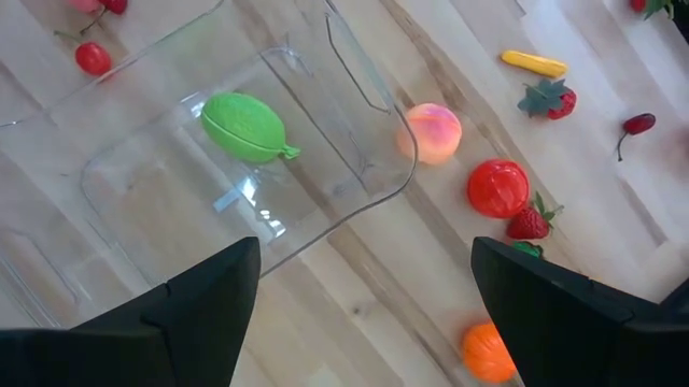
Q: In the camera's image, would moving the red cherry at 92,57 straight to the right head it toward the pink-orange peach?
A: yes
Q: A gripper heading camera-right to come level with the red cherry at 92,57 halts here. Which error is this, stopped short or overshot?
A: overshot
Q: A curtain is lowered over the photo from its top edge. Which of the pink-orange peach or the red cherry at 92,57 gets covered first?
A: the red cherry
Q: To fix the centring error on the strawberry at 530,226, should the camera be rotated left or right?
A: right
